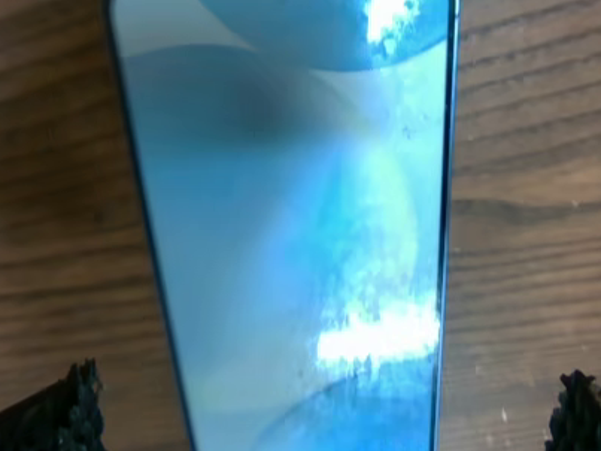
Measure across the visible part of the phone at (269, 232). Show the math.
True span ≈ 7.3 cm
Edges: (150, 235), (447, 228)
Span in pixels = √((447 - 150)² + (235 - 228)²) = 297 px
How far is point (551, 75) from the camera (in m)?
0.121
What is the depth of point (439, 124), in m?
0.112
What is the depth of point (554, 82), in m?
0.121
